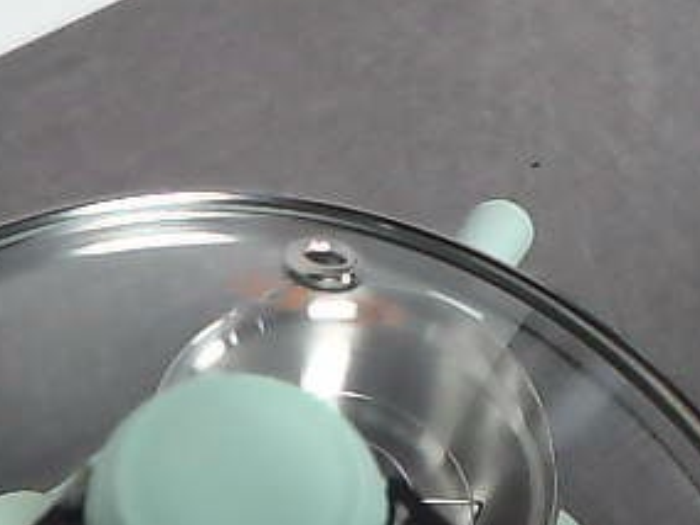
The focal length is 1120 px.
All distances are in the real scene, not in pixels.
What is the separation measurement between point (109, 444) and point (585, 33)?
742mm

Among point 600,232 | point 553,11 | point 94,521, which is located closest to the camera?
point 94,521

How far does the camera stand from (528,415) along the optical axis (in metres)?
0.181

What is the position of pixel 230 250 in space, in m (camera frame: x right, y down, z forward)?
(-0.020, -0.002, 0.187)

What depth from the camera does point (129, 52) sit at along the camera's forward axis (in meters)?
0.745

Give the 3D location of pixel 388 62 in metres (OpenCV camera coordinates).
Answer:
(0.026, -0.136, 0.767)

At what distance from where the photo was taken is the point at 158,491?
107 mm

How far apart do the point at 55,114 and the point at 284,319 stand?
1.824 ft

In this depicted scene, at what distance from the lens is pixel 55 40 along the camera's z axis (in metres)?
0.746

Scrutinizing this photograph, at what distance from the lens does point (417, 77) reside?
76.1 centimetres

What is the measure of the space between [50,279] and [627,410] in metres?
0.093

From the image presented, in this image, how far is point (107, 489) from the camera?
0.107 meters

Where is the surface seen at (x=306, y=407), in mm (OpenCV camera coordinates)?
(-5, 15, 117)

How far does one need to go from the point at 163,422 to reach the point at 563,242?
592 mm

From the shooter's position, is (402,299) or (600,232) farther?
(600,232)

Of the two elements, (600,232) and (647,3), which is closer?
(600,232)

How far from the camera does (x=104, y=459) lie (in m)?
0.110

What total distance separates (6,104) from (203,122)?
0.128 m

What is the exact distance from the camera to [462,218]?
2.263ft

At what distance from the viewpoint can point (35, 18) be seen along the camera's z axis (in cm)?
73.5

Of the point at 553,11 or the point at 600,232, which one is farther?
the point at 553,11

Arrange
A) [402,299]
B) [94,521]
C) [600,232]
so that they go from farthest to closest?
1. [600,232]
2. [402,299]
3. [94,521]

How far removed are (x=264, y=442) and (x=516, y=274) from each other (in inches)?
3.24
